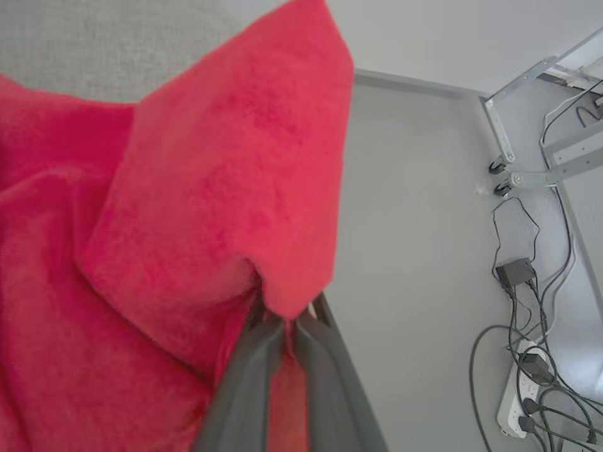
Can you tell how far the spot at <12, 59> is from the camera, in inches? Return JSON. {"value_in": 6.9}
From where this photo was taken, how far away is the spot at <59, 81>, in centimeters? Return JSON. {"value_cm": 18.5}
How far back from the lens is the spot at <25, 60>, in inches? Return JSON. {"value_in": 7.0}
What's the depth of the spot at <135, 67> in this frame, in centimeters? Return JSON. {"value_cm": 21.7}
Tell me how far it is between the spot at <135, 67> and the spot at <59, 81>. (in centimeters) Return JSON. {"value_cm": 5.2}
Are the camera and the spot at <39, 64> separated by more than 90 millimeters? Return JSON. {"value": true}
